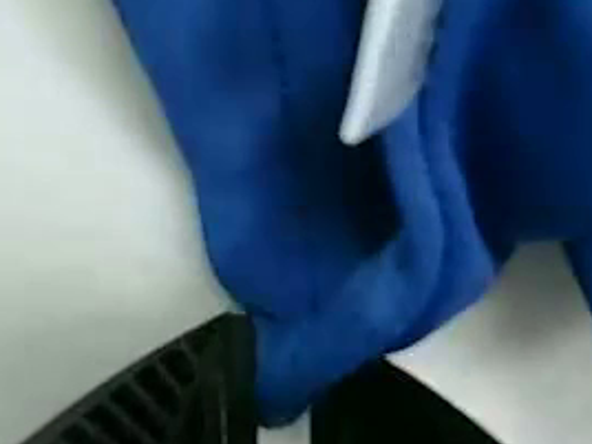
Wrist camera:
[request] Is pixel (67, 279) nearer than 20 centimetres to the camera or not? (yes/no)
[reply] yes
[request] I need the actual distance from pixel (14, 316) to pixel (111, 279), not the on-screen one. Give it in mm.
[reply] Straight line: 13 millimetres.
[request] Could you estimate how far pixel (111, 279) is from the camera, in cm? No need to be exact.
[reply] Close to 13 centimetres.
